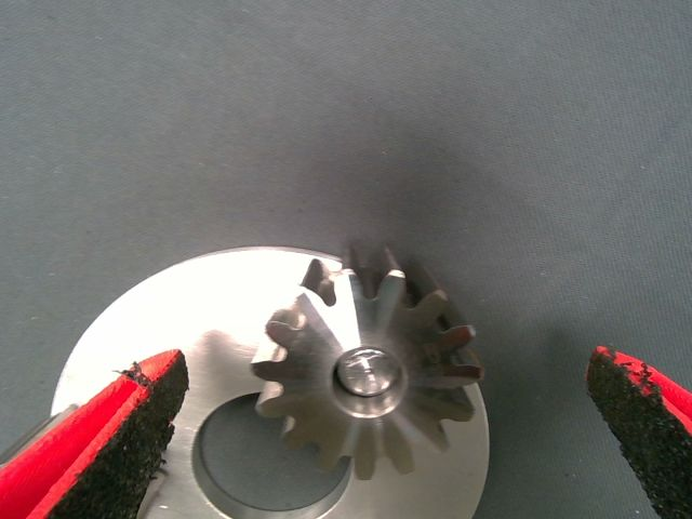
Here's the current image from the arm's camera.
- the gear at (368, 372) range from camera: 89 mm
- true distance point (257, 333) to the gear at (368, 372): 42 mm
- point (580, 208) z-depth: 120 mm
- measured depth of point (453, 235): 121 mm
